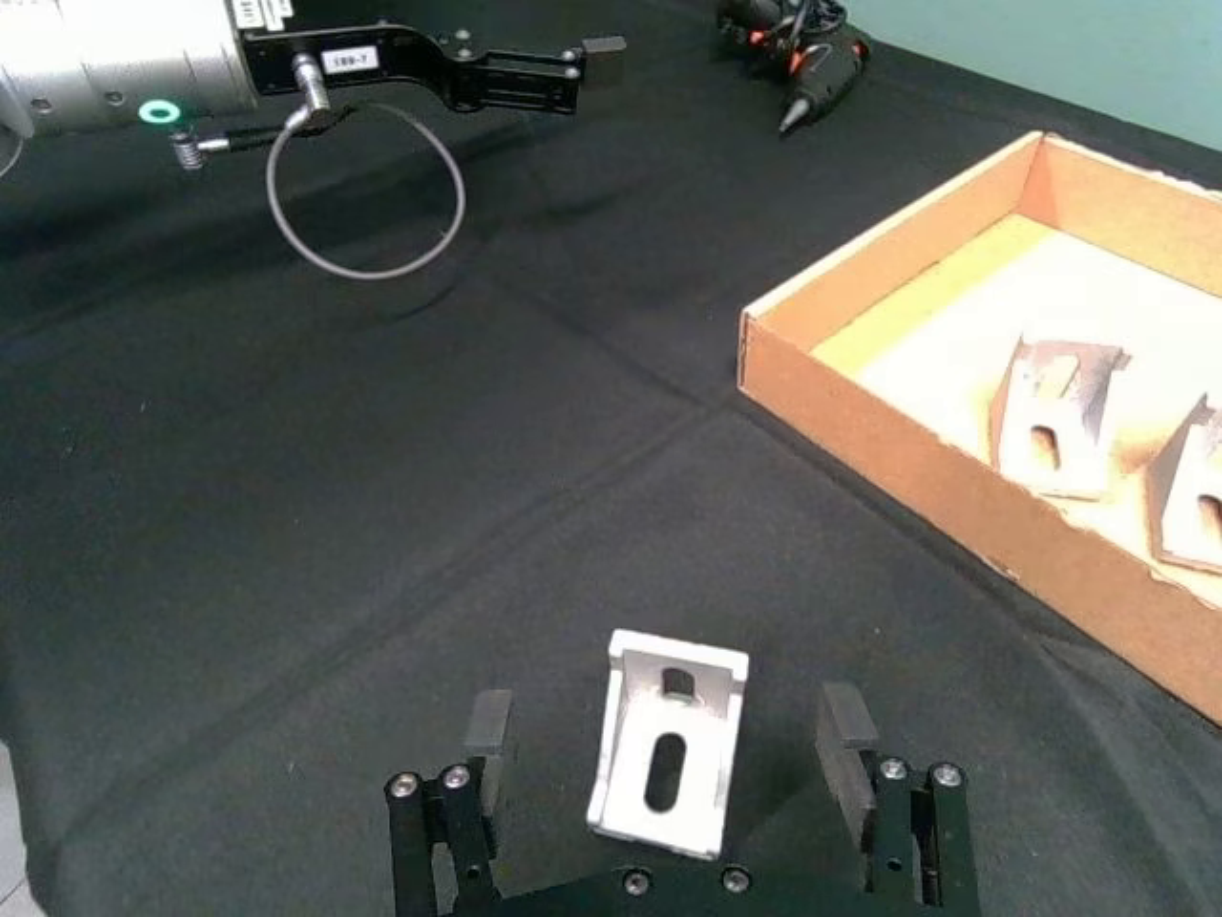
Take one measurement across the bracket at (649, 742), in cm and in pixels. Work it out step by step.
True size ≈ 3.5 cm
Opposite edges: (602, 735), (734, 755)
Apparent size = √((734 - 602)² + (755 - 735)²) = 134 px
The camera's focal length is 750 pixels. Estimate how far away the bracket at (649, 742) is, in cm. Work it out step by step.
Depth = focal length · true size / apparent size = 750 · 3.5 / 134 = 19.6 cm
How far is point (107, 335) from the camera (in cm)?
35.4
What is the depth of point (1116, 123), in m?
0.433
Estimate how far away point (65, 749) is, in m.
0.224
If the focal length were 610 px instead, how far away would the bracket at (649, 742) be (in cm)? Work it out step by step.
Depth = focal length · true size / apparent size = 610 · 3.5 / 134 = 15.9 cm
